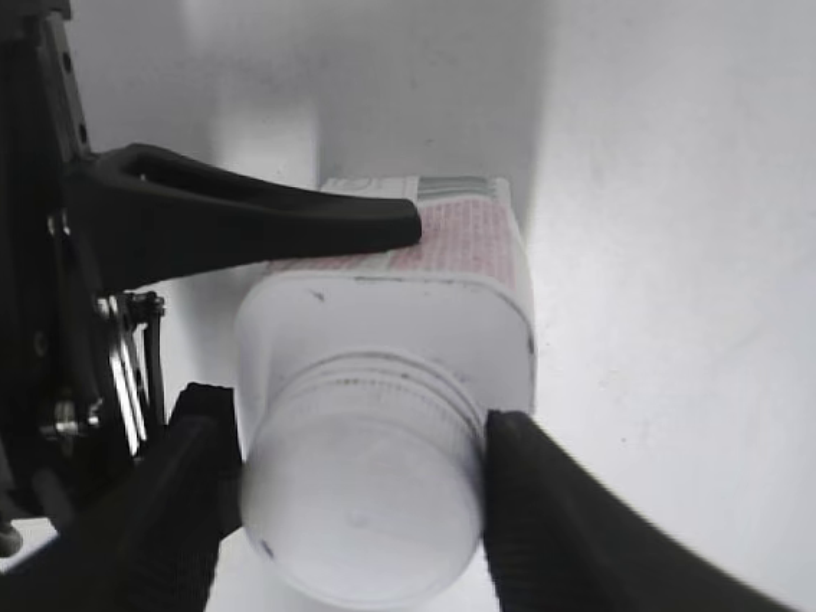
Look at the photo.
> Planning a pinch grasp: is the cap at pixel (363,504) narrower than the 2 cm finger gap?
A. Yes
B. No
B
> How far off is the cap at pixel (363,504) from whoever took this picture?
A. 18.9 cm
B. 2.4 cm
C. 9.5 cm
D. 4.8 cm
C
